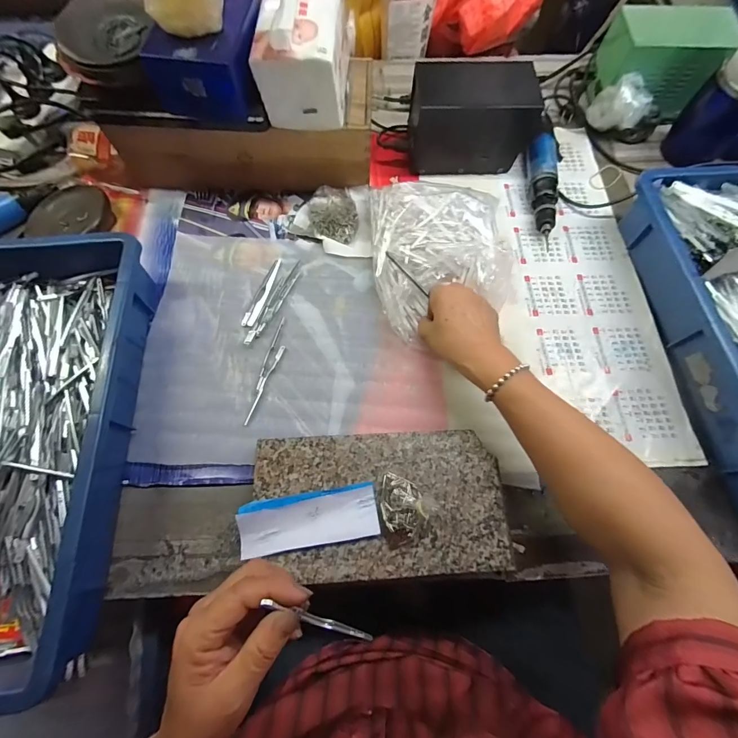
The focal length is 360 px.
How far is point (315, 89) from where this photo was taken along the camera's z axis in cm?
40.0

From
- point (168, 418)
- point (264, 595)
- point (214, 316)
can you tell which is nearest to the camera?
point (264, 595)

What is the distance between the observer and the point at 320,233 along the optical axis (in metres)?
0.50

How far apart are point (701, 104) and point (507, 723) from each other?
0.78 meters

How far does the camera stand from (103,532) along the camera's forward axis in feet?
1.13

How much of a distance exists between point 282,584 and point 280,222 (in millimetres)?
457

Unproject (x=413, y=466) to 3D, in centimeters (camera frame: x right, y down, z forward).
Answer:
(4.5, 9.9, 36.6)

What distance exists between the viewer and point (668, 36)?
492 millimetres

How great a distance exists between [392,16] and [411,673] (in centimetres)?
90.5

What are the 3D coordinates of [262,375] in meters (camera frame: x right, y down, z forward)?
(-0.125, 0.008, 0.428)

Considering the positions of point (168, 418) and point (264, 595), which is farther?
point (168, 418)

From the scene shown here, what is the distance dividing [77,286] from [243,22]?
0.35 metres

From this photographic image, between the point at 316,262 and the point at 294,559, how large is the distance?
0.36m

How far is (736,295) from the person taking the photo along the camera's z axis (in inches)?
16.18

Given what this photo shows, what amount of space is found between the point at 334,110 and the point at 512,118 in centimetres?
25.9

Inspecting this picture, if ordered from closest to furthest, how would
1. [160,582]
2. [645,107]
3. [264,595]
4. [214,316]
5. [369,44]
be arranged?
1. [264,595]
2. [160,582]
3. [214,316]
4. [645,107]
5. [369,44]

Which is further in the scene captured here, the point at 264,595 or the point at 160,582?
the point at 160,582

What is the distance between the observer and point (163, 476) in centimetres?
38.9

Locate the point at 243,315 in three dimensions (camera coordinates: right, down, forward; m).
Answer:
(-0.160, -0.068, 0.464)

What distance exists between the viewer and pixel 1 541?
0.35 metres

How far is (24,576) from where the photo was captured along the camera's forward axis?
0.34m

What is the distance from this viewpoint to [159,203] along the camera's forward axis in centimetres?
53.4

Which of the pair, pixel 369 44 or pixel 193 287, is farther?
pixel 369 44
